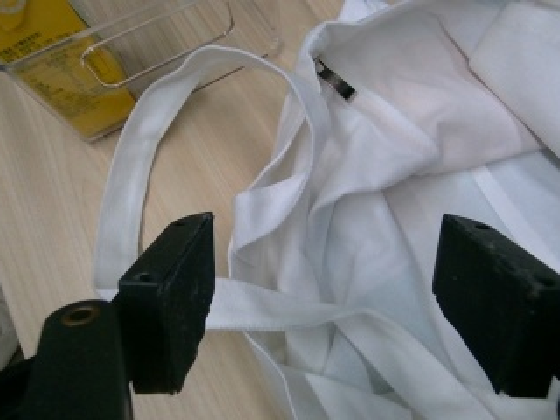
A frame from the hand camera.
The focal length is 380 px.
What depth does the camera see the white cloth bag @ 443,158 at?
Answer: About 21.4 cm.
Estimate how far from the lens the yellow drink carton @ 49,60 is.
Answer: The depth is 18.3 cm.
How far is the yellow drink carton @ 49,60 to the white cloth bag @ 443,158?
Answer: 21.0 cm
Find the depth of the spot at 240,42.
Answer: 27.0 cm, roughly.
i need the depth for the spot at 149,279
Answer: That's 7.1 cm.
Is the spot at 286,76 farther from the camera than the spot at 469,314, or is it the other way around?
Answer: The spot at 286,76, by depth.
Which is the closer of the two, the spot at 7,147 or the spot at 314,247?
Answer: The spot at 314,247 sits closer.
